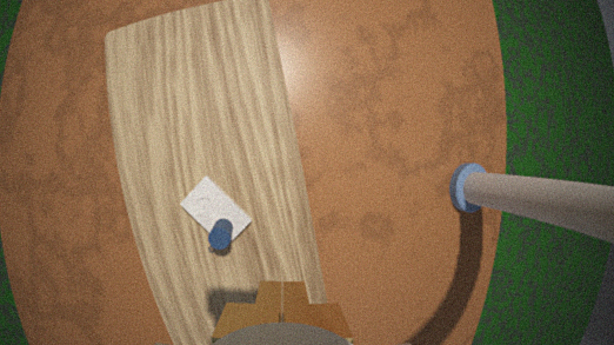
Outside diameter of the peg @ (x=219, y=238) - 2.8 cm
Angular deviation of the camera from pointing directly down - 11°
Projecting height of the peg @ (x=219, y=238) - 5.6 cm
